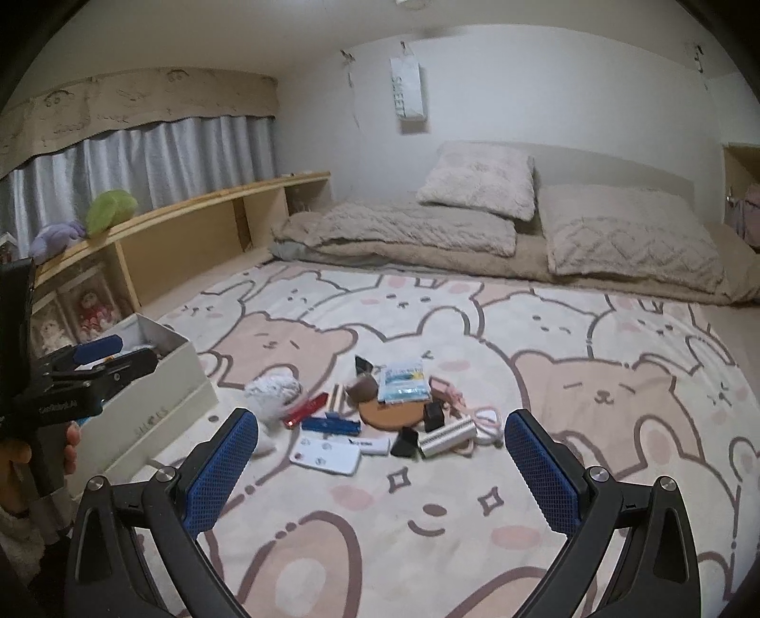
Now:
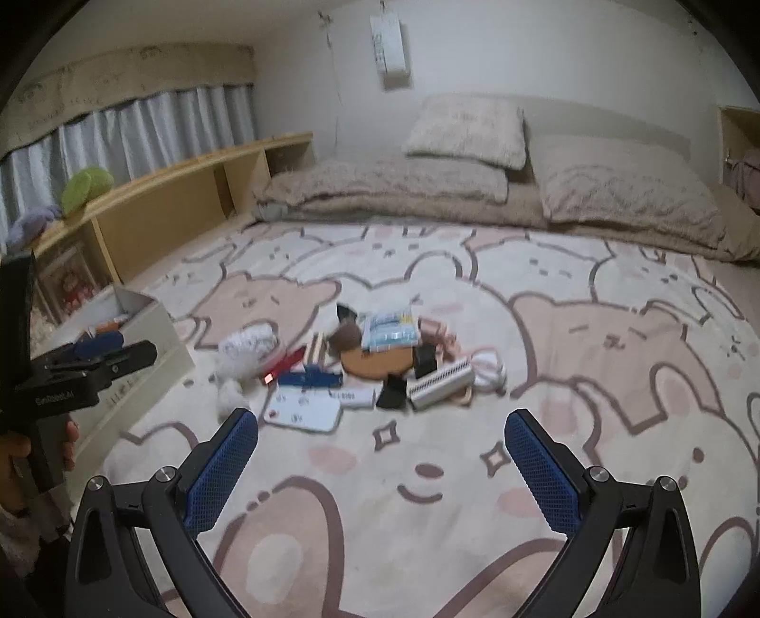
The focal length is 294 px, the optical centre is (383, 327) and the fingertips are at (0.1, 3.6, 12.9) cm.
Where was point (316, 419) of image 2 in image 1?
[338, 462]
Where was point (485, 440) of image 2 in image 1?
[483, 486]
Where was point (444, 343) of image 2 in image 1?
[452, 400]
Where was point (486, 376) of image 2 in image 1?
[486, 431]
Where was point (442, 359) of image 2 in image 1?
[449, 414]
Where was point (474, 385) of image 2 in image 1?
[476, 439]
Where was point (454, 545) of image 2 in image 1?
[454, 570]
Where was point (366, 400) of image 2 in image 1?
[382, 448]
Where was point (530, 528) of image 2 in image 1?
[517, 558]
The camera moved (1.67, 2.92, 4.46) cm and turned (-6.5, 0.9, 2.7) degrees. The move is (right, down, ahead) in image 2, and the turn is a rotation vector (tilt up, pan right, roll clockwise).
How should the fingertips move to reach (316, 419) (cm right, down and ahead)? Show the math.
Match in image 1: (338, 462)
Lens distortion: small
Corrected for the turn = (338, 462) rotated by (6.5, -0.9, -2.7) degrees = (341, 426)
Parallax in x = 341 - 316 = 25 px
Pixels from centre = 341 - 383 = -42 px
Depth = (focal length * move right - pixels from centre * move ahead) / parallax = (294 * 1.67 - (-42) * 4.46) / 25 = (490.98 - (-187.32)) / 25 = 678.3 / 25 = 27.1 cm
Right of the camera: about -6.5 cm
Down from the camera: about 8.9 cm
Offset = (right, down, depth) - fingertips = (-6.5, 8.9, 27.1) - (0.1, 3.6, 12.9) = (-6.6, 5.3, 14.2) cm
Is that point where the fingertips would close? no
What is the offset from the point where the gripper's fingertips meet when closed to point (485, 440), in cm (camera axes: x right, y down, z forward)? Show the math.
Match in image 1: (483, 486)
Lens distortion: too large to triangulate
Depth: about 23.5 cm
Right of the camera: about 9.1 cm
Down from the camera: about 10.0 cm
Offset = (right, down, depth) - fingertips = (9.1, 10.0, 23.5) - (0.1, 3.6, 12.9) = (9.0, 6.4, 10.6) cm
Is that point where the fingertips would close? no
